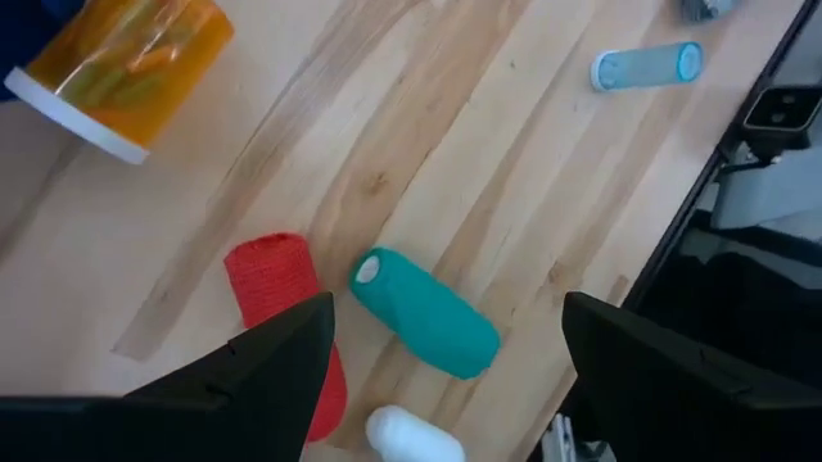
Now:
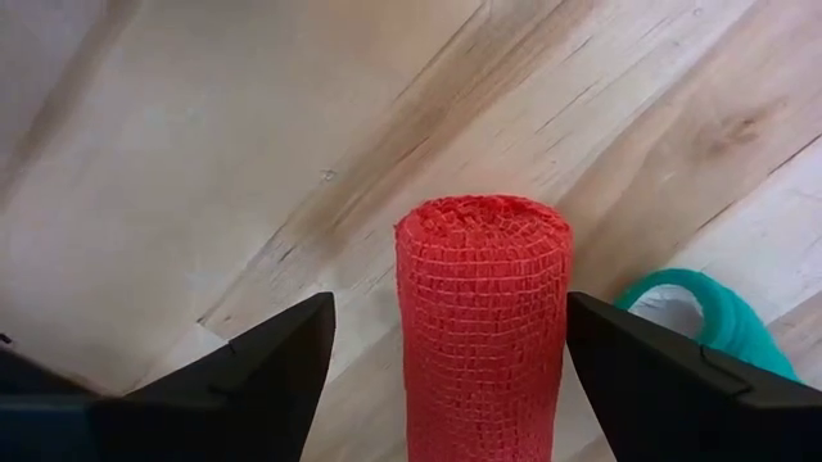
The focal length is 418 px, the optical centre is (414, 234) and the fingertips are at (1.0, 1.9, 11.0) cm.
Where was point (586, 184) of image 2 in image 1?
[318, 217]
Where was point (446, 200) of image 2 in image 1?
[247, 243]
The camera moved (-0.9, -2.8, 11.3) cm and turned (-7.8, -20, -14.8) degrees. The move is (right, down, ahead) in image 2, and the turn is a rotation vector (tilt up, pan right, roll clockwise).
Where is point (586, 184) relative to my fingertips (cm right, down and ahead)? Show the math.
Same point in image 1: (318, 217)
Lens distortion: small
With the camera's turn undone = (318, 217) rotated by (7.8, 20, 14.8) degrees = (479, 155)
Parallax in x = 479 − 586 = -107 px
Pixels from centre = 479 − 414 = 65 px
Depth = (focal length × move right − pixels from centre × move ahead) / parallax = (418 × (-0.9) − 65 × 11.3) / (-107) = (-376.2 − 734.5) / (-107) = -1110.7 / (-107) = 10.4 cm
Right of the camera = (x − centre x) × depth / focal length = (586 − 414) × 10.4 / 418 = 4.3 cm
Down from the camera = (y − centre y) × depth / focal length = (184 − 234) × 10.4 / 418 = -1.2 cm
Offset = (right, down, depth) − fingertips = (4.3, -1.2, 10.4) − (1.0, 1.9, 11.0) = (3.3, -3.1, -0.6) cm
Is that point where the fingertips would close? no
